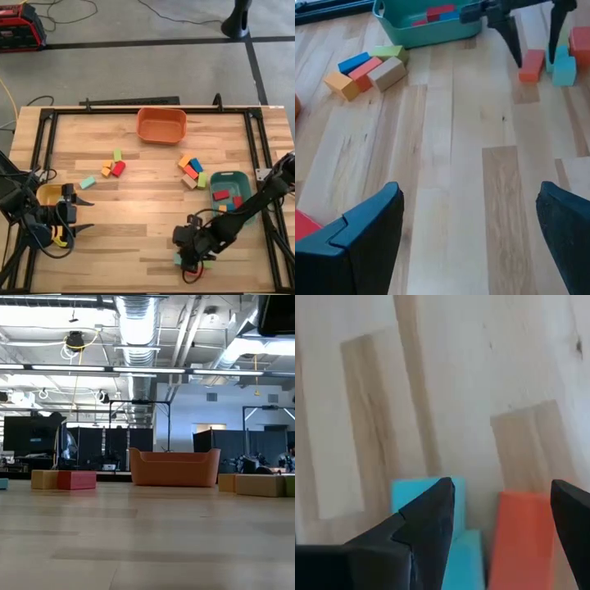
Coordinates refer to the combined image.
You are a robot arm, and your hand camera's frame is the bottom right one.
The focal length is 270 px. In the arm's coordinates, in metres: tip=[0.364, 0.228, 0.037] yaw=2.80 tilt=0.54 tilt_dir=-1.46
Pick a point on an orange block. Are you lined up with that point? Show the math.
Orange block: pixel (520, 533)
Where the gripper would land: (515, 486)
Offset right in the image: about 0.005 m
Offset up in the image: about -0.022 m
Image right, in the arm's axes = (cos(yaw), sin(yaw)) = (cos(2.80), sin(2.80)) = (-0.942, 0.335)
Image up, in the arm's axes = (-sin(yaw), cos(yaw)) = (-0.335, -0.942)
Move = offset right * image right + offset up * image up = 0.005 * (-0.942, 0.335) + (-0.022) * (-0.335, -0.942) = (0.003, 0.022) m
New position = tip + move = (0.364, 0.228) + (0.003, 0.022) = (0.367, 0.250) m
Distance to move = sqrt(0.003^2 + 0.022^2) = 0.022 m
Lined up (within 0.02 m)? 0.022 >= 0.02, so no
